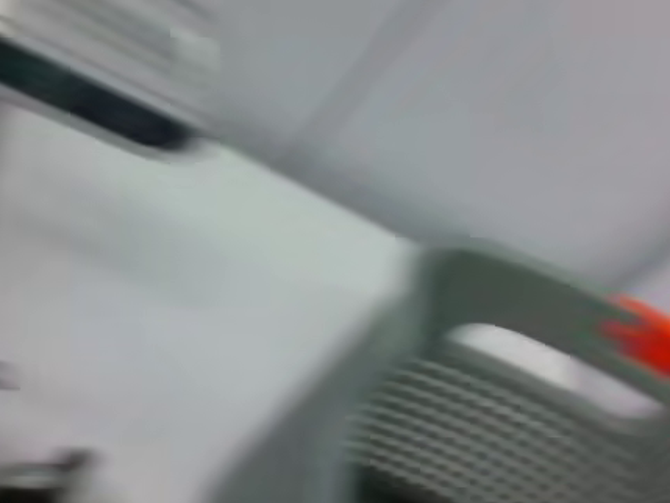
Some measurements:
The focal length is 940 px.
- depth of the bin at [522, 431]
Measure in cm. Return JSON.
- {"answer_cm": 49.1}
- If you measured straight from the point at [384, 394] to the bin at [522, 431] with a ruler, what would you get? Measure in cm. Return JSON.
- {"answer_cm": 7.2}
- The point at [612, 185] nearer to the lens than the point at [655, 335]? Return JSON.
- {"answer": false}
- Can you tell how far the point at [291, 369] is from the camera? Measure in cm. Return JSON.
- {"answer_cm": 56.5}
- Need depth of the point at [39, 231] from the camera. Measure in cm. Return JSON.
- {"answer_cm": 52.7}
